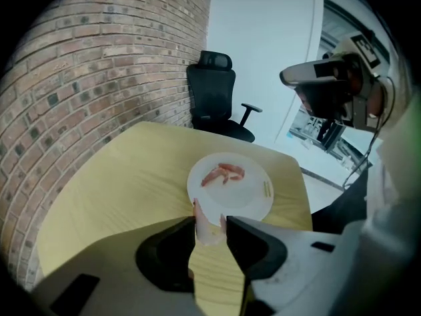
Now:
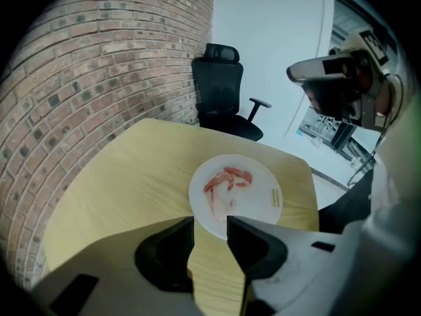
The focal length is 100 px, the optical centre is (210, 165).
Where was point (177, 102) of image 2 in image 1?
[172, 107]
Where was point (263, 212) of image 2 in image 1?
[256, 202]
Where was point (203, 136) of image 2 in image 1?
[198, 137]
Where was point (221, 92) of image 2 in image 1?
[214, 98]
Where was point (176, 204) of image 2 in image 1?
[174, 198]
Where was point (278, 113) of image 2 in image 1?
[269, 117]
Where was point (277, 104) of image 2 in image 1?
[268, 109]
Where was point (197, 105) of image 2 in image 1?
[191, 110]
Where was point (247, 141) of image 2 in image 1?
[240, 141]
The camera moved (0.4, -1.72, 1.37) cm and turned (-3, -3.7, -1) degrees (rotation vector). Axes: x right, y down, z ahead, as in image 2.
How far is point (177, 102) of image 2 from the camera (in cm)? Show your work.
Same point in image 1: (172, 107)
Lens distortion: too large to triangulate
Depth by eye ≈ 72.2 cm
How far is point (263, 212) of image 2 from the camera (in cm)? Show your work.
Same point in image 1: (256, 202)
Lens distortion: too large to triangulate
Depth by eye ≈ 13.4 cm
